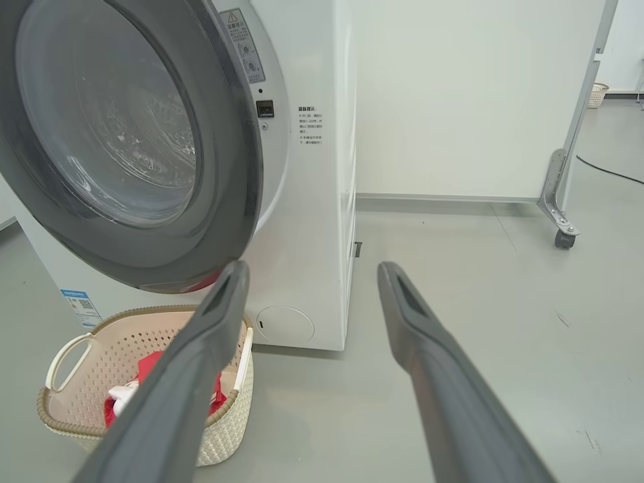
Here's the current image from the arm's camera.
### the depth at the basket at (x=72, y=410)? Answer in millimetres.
approximately 435 millimetres

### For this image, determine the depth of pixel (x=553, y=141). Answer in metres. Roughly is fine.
approximately 0.96 metres

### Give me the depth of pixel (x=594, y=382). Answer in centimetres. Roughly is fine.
approximately 59 centimetres

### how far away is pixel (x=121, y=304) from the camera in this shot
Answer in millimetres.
approximately 627 millimetres

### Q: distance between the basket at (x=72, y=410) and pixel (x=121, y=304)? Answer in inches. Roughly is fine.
approximately 9 inches

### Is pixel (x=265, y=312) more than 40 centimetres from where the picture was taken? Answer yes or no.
yes

